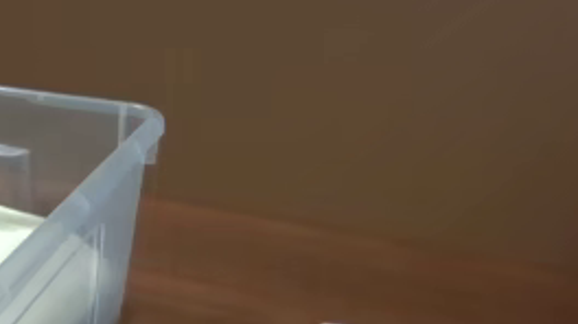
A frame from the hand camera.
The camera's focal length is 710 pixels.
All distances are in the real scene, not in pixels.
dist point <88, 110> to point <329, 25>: 23 cm
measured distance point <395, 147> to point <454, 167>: 5 cm
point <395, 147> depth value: 61 cm
